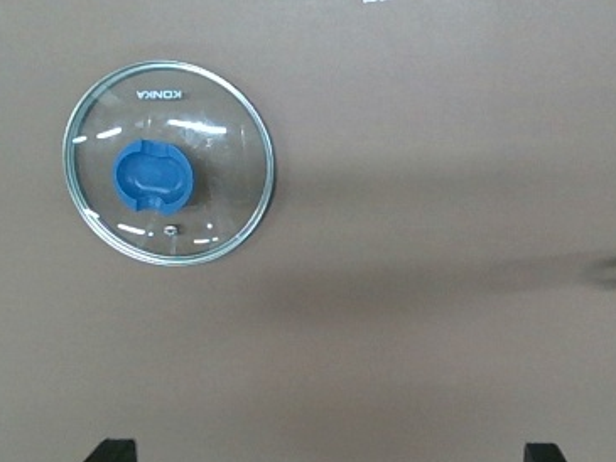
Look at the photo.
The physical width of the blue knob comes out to 62 mm.
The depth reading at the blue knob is 507 mm.
